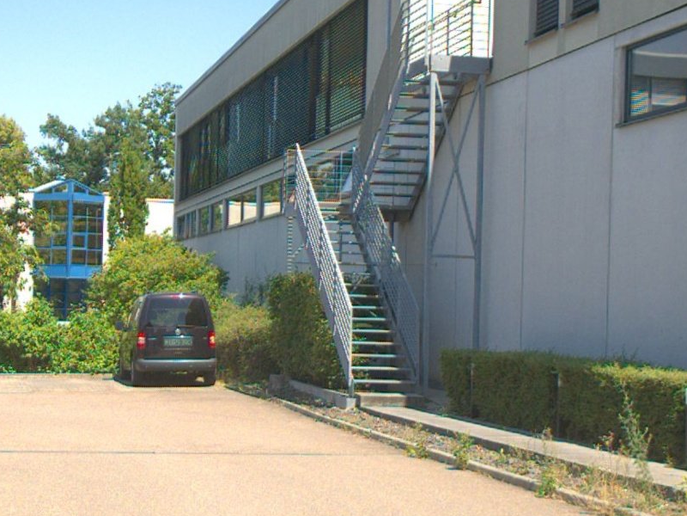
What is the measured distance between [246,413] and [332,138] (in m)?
11.2

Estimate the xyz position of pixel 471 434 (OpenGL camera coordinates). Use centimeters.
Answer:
(150, -200, -1660)

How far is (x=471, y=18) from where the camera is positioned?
2770cm

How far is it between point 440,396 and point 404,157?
15.2 feet

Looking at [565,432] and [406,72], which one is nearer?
[565,432]

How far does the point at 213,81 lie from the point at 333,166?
57.1ft

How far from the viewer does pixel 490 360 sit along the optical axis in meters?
18.8

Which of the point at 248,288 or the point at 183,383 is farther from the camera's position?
the point at 248,288

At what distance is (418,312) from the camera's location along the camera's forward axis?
1020 inches

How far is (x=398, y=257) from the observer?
2716 centimetres

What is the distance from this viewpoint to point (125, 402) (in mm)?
24117

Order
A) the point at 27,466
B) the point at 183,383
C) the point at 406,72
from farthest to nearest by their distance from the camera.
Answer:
the point at 183,383 → the point at 406,72 → the point at 27,466

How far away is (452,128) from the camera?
2430cm

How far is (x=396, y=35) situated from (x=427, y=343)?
17.2 feet

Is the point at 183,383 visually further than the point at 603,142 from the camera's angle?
Yes

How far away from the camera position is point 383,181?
25482 millimetres

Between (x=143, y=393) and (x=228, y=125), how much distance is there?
891 inches

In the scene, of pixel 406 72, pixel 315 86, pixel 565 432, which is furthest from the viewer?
pixel 315 86

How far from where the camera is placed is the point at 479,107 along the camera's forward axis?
75.5 feet

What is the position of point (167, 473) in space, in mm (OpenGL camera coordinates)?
(-1736, -2040, -13624)

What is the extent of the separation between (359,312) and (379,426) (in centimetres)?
782

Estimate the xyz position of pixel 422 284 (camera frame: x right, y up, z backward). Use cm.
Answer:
(142, -46, -2562)

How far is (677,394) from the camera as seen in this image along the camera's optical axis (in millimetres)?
13918
